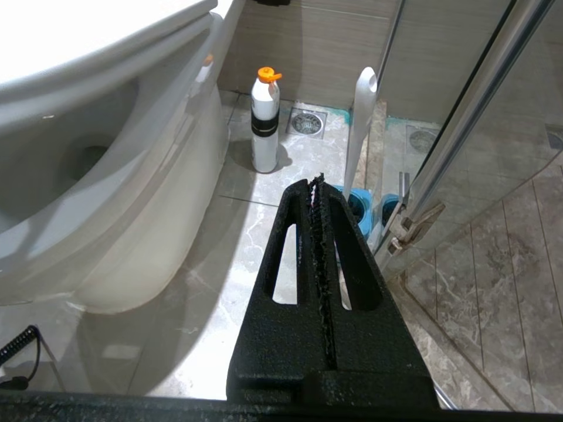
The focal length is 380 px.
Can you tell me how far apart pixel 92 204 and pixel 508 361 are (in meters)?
0.70

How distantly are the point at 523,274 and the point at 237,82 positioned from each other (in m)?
0.81

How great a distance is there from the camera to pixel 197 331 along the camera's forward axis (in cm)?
68.7

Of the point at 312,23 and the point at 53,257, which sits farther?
the point at 312,23

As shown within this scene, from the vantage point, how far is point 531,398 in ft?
2.08

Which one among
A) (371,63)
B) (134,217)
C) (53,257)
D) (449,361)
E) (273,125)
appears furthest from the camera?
(371,63)

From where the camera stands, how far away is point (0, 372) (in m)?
0.63

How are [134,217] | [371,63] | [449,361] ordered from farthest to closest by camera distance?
[371,63] > [449,361] > [134,217]

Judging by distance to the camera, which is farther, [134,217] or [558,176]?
[558,176]

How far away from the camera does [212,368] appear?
2.151ft

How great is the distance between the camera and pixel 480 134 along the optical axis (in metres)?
0.34

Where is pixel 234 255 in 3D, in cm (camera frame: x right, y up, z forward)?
(-10.0, -9.1, 77.0)

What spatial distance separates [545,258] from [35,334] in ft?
3.29

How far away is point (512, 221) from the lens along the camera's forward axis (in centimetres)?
84.4

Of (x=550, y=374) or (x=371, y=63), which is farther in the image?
(x=371, y=63)

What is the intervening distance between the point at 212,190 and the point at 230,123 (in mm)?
221

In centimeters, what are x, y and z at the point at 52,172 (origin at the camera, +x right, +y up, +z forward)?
(-37.7, 6.4, 60.7)

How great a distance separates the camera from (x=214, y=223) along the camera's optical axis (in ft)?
2.64

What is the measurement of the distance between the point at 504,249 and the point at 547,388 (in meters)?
0.27

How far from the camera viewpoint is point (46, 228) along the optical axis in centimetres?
35.1

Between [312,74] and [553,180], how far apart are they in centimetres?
64.2

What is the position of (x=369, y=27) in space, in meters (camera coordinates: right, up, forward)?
(0.191, 0.407, 0.847)

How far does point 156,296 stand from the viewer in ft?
2.34
